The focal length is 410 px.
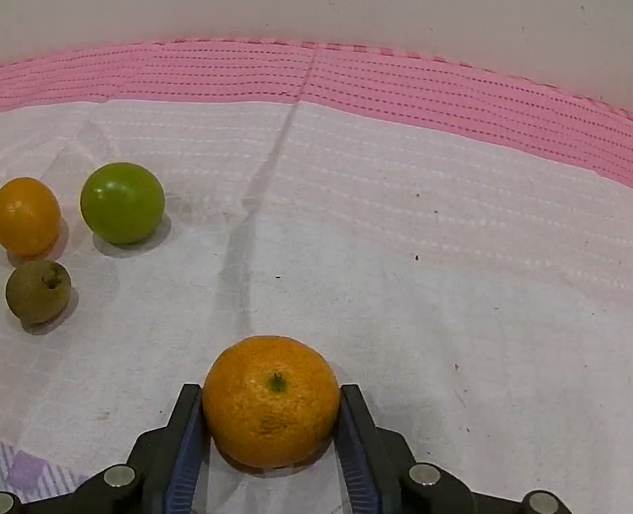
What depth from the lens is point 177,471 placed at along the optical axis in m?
0.076

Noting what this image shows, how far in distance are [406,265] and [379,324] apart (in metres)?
0.034

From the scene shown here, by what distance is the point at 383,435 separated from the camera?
95 millimetres

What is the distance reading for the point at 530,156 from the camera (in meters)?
0.256

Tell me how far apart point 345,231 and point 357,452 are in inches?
4.34

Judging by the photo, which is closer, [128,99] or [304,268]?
[304,268]

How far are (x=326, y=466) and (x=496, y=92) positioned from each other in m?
0.341

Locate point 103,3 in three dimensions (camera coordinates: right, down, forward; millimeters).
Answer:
(-216, -279, 339)

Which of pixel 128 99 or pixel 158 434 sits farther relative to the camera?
pixel 128 99

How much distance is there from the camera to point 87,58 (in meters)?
0.349

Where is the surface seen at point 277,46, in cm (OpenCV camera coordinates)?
(-3.2, -20.1, 35.8)

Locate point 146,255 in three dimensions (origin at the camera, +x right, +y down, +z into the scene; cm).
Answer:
(-7.1, -0.1, 16.4)

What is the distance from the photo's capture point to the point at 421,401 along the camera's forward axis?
0.129 m

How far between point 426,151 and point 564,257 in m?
0.102

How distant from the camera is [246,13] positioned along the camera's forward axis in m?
0.353

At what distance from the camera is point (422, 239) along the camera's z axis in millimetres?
184

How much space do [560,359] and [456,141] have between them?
0.159 meters

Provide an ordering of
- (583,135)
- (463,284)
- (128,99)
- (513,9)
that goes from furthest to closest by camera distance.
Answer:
(513,9), (583,135), (128,99), (463,284)

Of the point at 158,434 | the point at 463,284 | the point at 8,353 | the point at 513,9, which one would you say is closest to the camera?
the point at 158,434

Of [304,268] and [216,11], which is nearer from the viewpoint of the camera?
[304,268]

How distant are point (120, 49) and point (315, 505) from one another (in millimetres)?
439

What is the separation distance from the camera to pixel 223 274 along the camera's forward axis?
16.0cm

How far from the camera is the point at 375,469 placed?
7.9cm
